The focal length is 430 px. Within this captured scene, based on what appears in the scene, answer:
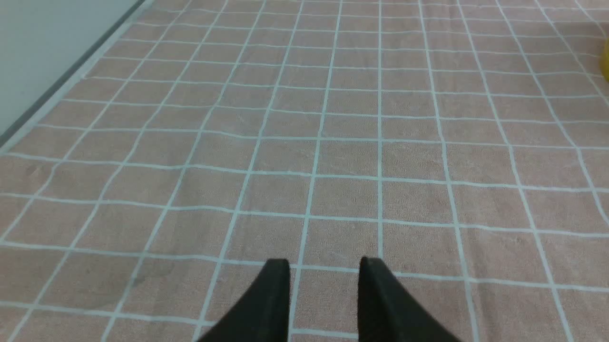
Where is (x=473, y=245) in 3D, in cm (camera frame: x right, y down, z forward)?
(10.3, 4.3, 26.8)

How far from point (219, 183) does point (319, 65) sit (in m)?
0.17

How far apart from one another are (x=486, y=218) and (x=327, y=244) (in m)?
0.11

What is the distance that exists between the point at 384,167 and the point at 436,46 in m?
0.19

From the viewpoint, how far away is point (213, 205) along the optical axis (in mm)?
295

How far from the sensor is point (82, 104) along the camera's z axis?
37.8 centimetres

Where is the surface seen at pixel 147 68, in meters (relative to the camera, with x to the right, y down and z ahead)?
(-0.155, -0.106, 0.420)

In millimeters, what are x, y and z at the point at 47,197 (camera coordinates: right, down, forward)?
(-181, 15, 301)

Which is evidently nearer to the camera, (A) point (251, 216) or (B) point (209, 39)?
(A) point (251, 216)

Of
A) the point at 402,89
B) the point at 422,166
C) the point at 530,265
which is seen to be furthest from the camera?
the point at 402,89

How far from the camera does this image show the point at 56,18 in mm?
412

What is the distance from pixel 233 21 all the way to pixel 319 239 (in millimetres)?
314

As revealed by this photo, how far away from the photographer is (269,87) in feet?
1.29

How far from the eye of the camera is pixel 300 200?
29.6 cm

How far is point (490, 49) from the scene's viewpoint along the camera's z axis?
428 mm

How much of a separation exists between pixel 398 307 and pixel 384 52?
379 millimetres

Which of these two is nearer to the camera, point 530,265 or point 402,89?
point 530,265

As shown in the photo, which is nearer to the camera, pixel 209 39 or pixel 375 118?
pixel 375 118

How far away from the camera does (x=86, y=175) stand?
12.47 inches

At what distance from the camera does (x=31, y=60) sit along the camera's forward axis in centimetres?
39.0

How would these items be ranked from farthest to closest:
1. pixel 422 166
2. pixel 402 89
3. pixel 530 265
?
pixel 402 89
pixel 422 166
pixel 530 265

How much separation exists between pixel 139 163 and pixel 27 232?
3.33 inches

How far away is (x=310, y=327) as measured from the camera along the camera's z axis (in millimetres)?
232
